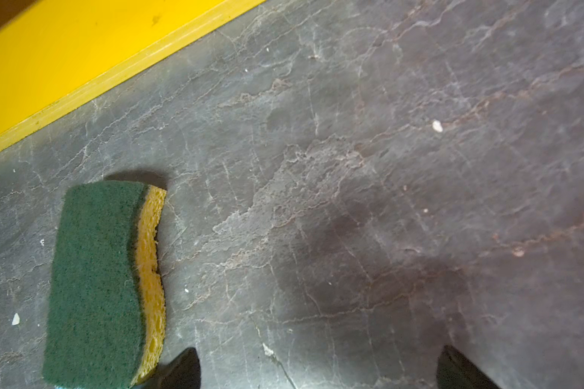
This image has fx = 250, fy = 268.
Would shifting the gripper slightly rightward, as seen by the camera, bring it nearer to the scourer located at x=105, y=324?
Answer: no
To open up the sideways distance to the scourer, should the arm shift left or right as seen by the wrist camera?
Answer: right
